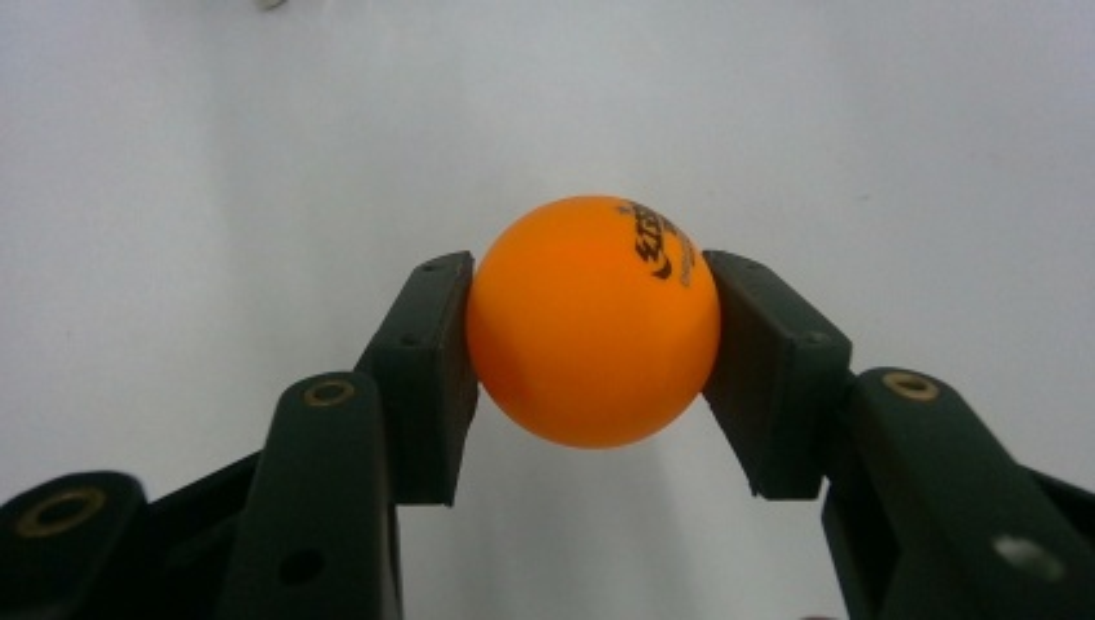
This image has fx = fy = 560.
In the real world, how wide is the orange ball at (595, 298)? 4.1 cm.
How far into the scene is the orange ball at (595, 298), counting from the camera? 8.4 cm.
